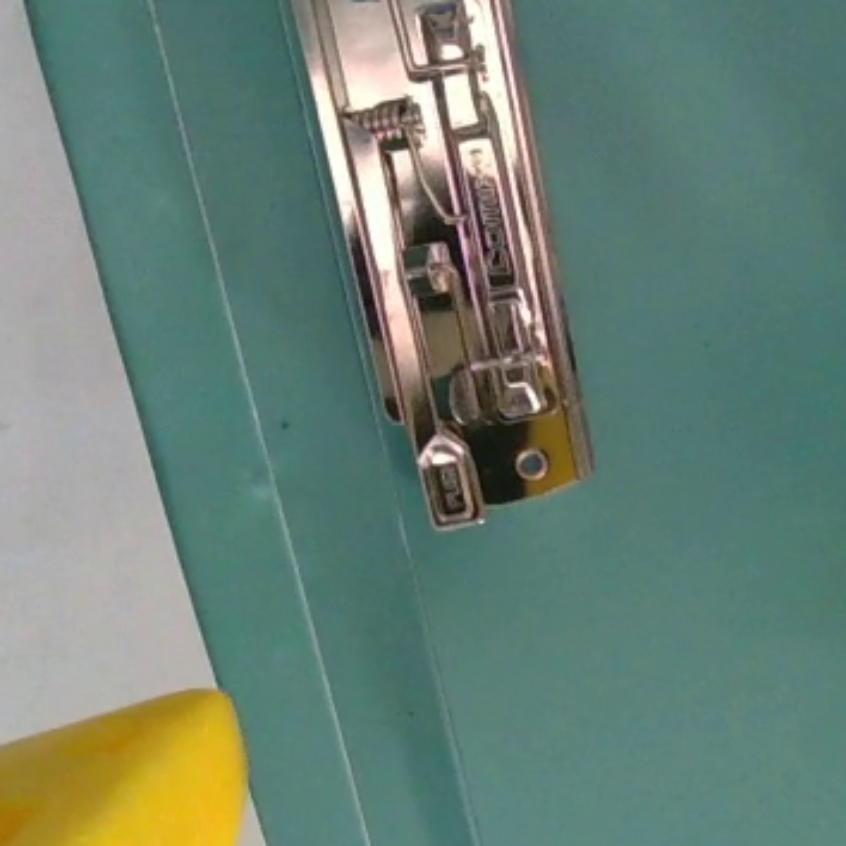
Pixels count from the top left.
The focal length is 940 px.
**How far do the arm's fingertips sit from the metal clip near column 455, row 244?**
8.5cm

